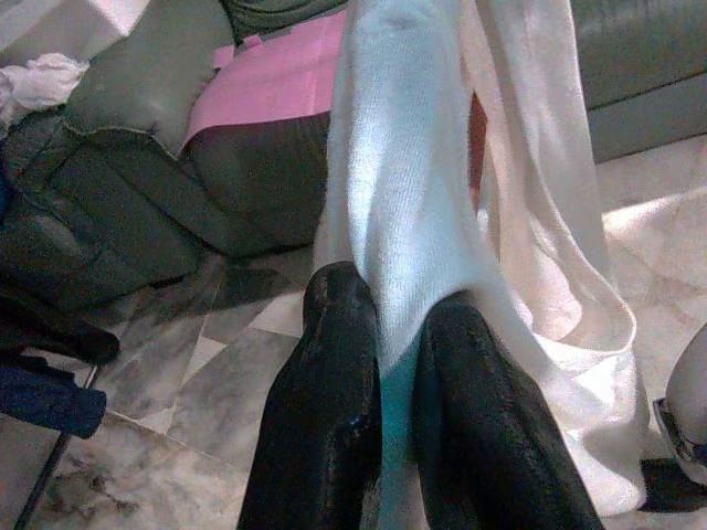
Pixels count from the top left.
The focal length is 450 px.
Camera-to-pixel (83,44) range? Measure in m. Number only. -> 0.929
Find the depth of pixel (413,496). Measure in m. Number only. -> 0.077
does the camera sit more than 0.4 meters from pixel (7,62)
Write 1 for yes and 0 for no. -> 1
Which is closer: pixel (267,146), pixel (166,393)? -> pixel (267,146)
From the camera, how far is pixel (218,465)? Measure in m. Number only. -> 0.879
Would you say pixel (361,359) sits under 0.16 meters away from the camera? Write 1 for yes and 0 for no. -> 1
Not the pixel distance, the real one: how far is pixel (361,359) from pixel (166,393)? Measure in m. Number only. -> 1.110
